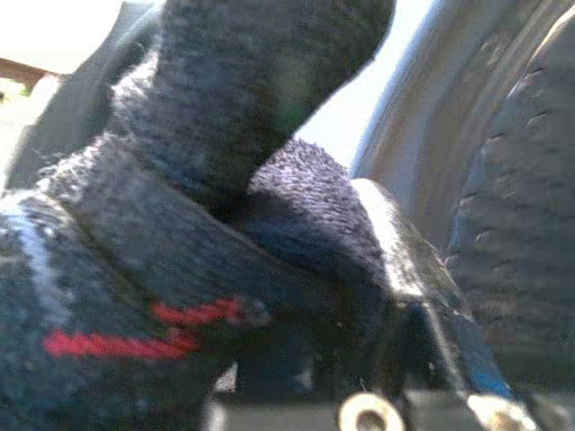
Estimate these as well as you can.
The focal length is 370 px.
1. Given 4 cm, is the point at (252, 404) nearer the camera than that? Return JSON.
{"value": false}
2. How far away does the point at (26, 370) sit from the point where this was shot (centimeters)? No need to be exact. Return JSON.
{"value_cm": 6}
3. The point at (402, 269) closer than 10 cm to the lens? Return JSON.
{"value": true}
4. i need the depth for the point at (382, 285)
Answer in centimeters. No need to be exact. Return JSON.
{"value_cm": 6}
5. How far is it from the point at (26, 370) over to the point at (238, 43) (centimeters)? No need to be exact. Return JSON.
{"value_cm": 7}
